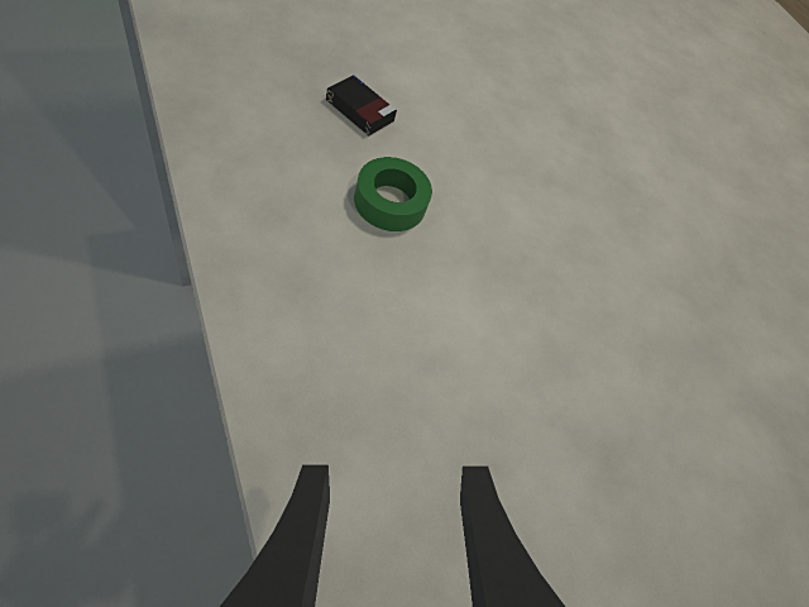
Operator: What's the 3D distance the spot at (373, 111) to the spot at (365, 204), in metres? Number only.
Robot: 0.10
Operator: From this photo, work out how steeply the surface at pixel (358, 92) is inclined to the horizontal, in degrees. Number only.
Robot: 0
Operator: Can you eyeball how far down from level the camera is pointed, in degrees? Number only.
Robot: 57
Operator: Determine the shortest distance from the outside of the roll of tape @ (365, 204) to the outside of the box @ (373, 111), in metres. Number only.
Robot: 0.04
